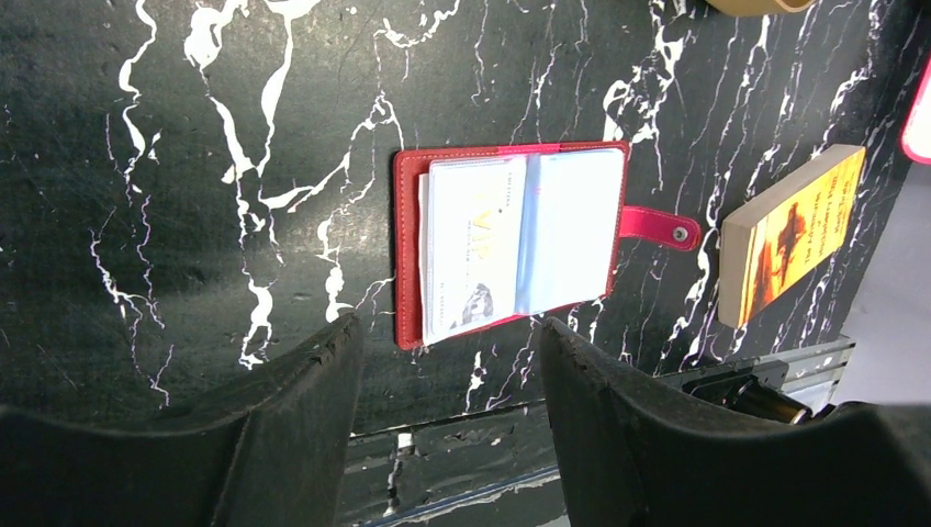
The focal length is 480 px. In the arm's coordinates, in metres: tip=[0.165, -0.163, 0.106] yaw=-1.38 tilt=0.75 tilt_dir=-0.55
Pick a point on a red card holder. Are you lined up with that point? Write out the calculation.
Red card holder: pixel (673, 231)
Going straight down, the gripper lands at: (347, 247)
Gap right in the image ≈ 0.204 m
Gap up in the image ≈ -0.013 m, ignoring height (the point only appears above the landing spot because of the viewpoint)
Image right, in the arm's axes = (cos(yaw), sin(yaw)) = (cos(-1.38), sin(-1.38)) = (0.190, -0.982)
Image up, in the arm's axes = (-sin(yaw), cos(yaw)) = (0.982, 0.190)
Move = gap right · image right + gap up · image up = 0.204 · (0.190, -0.982) + (-0.013) · (0.982, 0.190) = (0.026, -0.203) m
Goal = tip + move = (0.165, -0.163) + (0.026, -0.203) = (0.191, -0.366) m
Distance to move = √(0.026² + (-0.203)²) = 0.205 m
Lined up (within 0.02 m)? 0.205 ≥ 0.02, so no
